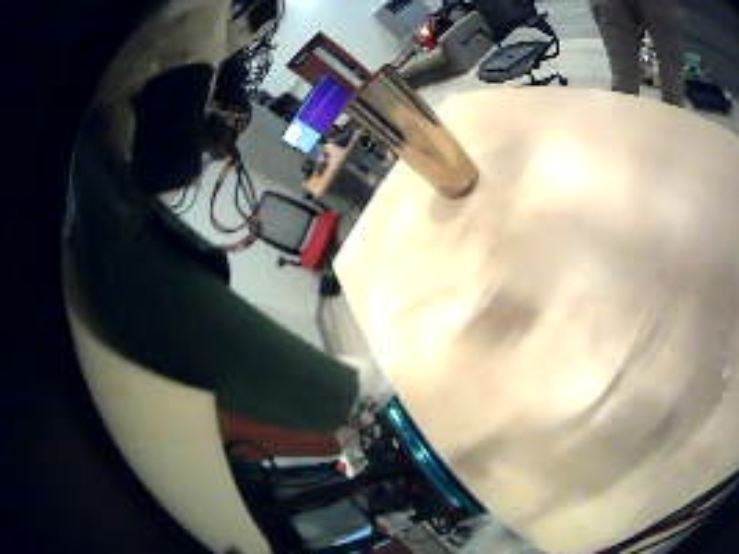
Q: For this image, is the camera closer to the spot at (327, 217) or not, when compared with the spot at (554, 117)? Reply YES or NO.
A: NO
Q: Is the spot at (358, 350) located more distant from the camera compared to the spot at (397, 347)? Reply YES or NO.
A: YES
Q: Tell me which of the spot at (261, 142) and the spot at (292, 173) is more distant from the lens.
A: the spot at (292, 173)
